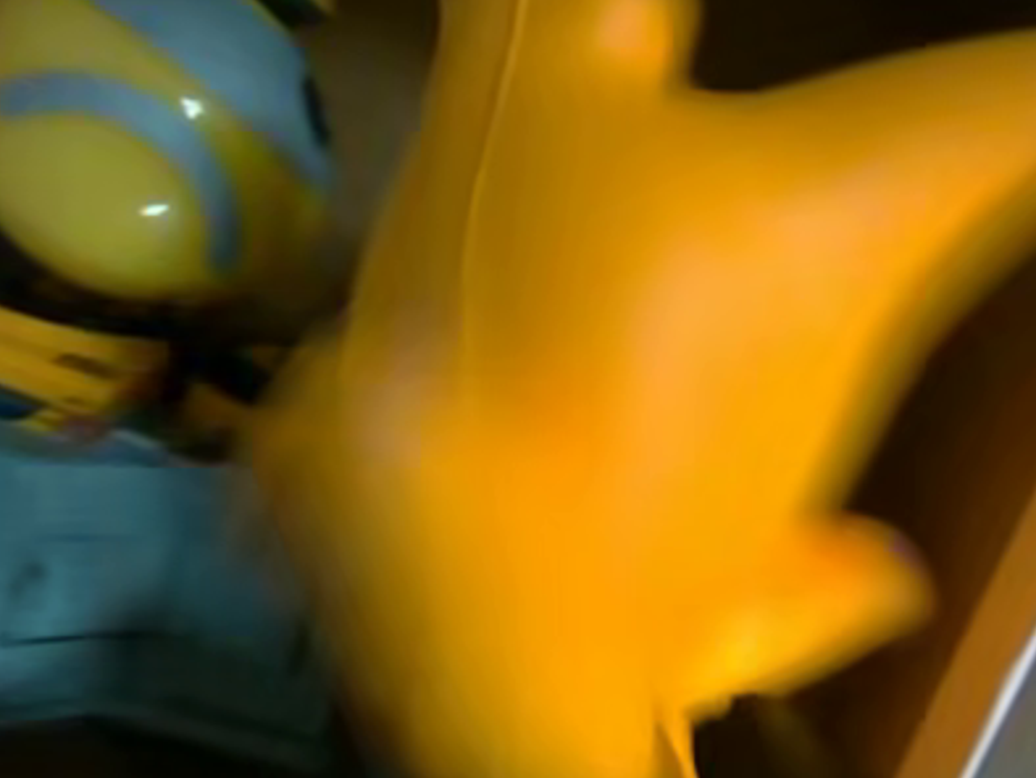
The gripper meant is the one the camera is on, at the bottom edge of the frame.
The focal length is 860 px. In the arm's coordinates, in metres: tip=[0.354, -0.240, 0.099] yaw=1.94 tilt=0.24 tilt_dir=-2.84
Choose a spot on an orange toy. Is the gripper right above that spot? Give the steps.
Orange toy: pixel (603, 316)
Spot straight below the gripper: (584, 740)
Gap right in the image: about 0.001 m
Gap up in the image: about 0.047 m
Image right, in the arm's axes = (cos(yaw), sin(yaw)) = (cos(1.94), sin(1.94)) = (-0.361, 0.933)
Image up, in the arm's axes = (-sin(yaw), cos(yaw)) = (-0.933, -0.361)
Move = gap right * image right + gap up * image up = 0.001 * (-0.361, 0.933) + 0.047 * (-0.933, -0.361) = (-0.044, -0.016) m
New position = tip + move = (0.354, -0.240) + (-0.044, -0.016) = (0.310, -0.256) m
Length of the move = sqrt((-0.044)^2 + (-0.016)^2) = 0.047 m
Lined up (within 0.02 m)? 0.047 >= 0.02, so no
